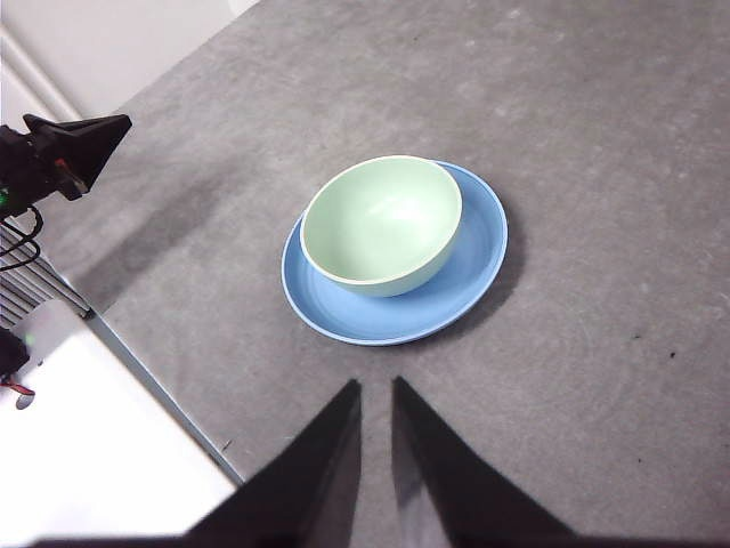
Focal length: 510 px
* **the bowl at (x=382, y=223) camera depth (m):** 0.475
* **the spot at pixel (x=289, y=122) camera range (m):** 0.631
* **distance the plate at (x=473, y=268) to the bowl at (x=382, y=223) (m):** 0.099
